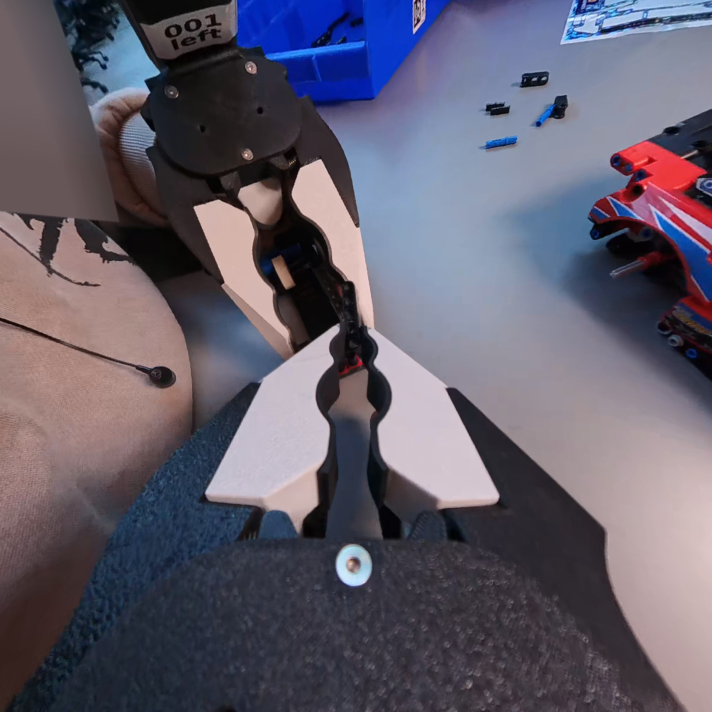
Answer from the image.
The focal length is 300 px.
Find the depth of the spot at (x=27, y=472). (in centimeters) 12.6 centimeters
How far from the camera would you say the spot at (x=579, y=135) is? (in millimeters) 237 millimeters
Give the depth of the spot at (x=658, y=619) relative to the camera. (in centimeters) 11.0 centimeters
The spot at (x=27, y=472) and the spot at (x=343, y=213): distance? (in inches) 7.4 inches
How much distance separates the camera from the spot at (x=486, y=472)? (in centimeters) 6.9 centimeters
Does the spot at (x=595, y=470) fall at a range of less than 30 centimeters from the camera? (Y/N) Y
